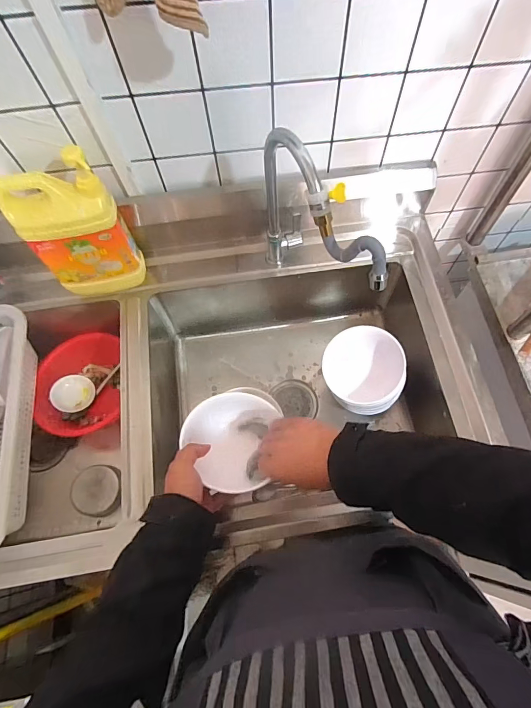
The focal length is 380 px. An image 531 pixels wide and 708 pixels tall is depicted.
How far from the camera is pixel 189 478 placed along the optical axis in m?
0.466

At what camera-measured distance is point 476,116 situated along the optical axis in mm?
658

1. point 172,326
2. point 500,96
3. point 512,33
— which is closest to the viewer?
point 512,33

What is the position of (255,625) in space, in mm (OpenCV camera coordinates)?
(-8, 241, 320)

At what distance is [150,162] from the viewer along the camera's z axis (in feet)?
2.197

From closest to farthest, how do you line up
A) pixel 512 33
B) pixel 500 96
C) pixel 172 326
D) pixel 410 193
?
pixel 512 33 < pixel 500 96 < pixel 410 193 < pixel 172 326

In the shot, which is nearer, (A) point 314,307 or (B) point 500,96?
(B) point 500,96

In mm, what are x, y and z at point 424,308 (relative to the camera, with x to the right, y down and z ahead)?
(302, -82, 692)

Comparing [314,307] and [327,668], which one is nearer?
[327,668]

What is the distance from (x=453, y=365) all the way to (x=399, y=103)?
0.439 m

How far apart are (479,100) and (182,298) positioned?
0.636 m

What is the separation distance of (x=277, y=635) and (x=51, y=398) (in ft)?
2.342

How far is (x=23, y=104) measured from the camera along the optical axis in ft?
1.888

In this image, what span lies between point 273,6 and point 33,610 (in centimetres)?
138.6

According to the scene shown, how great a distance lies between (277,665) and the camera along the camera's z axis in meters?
0.258

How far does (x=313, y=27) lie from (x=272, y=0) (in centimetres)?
6.2

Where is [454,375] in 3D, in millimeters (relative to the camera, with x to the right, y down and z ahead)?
(332, 39, 633)

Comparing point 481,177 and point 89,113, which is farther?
point 481,177

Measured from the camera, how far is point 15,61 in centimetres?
52.8

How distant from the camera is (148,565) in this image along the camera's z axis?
39.6 centimetres

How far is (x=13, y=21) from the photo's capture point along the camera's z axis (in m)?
0.492

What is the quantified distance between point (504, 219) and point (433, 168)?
0.358 m

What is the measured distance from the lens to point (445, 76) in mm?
589
